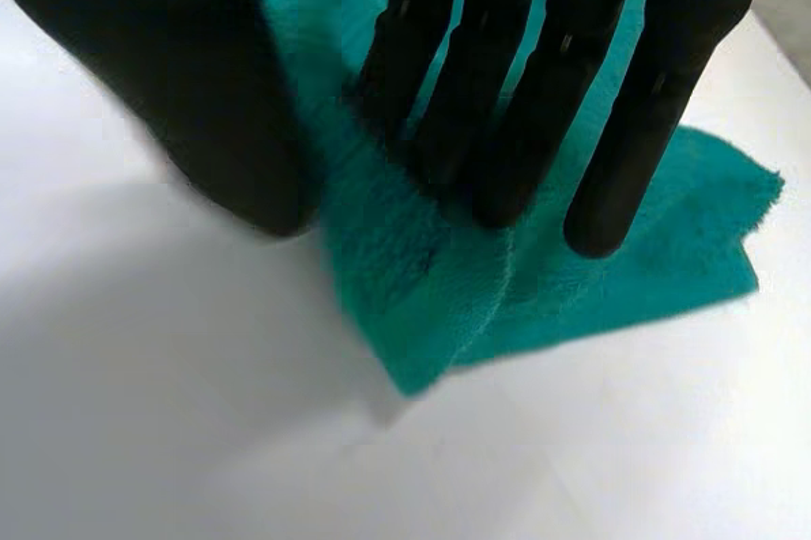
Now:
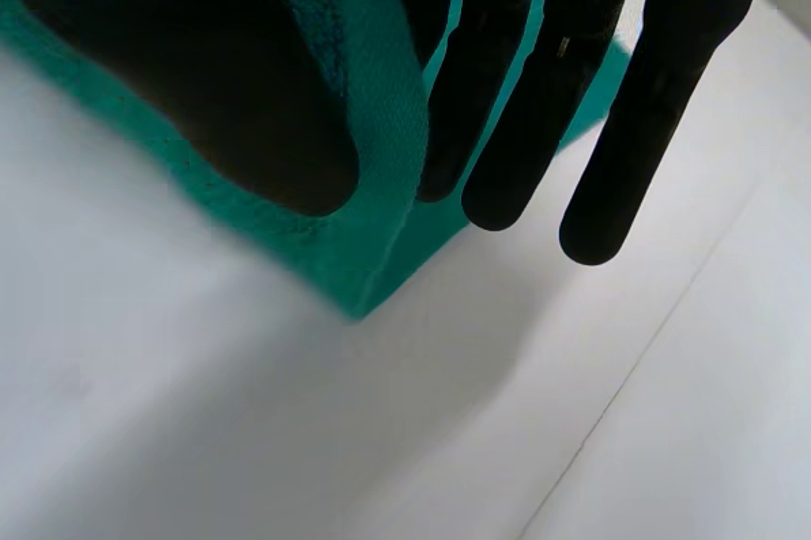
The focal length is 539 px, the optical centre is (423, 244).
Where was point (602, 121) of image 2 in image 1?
[739, 294]
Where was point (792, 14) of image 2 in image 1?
out of view
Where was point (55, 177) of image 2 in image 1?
[176, 301]
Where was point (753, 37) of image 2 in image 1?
out of view
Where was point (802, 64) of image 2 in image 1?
out of view
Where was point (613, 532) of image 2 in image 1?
out of view
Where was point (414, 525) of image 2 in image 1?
out of view
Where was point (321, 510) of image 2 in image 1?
out of view
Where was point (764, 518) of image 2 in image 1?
out of view
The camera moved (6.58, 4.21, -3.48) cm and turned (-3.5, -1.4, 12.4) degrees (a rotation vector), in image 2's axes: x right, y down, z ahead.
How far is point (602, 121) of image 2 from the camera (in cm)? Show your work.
In image 1: (739, 294)
Lens distortion: small
With the camera's turn undone = (739, 294) rotated by (3.5, 1.4, -12.4) degrees = (757, 190)
Shift in x = 757 − 602 = 155 px
Pixels from centre = 757 − 423 = 334 px
Depth = (focal length × move right − pixels from centre × move ahead) ÷ shift = (539 × 6.58 − 334 × (-3.48)) ÷ 155 = (3546.62 − (-1162.32)) ÷ 155 = 4708.94 ÷ 155 = 30.4 cm
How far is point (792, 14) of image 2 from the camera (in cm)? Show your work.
In image 1: out of view, so can't triangulate
Estimated depth ≈ 54.0 cm
